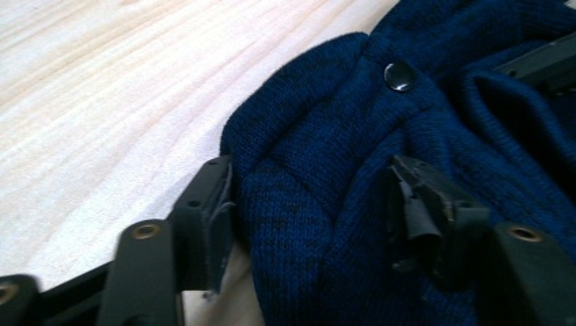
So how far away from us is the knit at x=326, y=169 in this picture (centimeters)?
Roughly 9 centimeters from the viewpoint.
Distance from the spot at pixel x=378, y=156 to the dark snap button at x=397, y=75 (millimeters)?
Close to 32 millimeters.
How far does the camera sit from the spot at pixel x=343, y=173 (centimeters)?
Close to 9 centimeters.
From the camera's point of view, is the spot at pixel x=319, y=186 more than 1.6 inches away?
Yep.
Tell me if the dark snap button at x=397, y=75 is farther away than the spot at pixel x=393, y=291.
Yep.
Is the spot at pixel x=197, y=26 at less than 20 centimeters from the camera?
Yep.
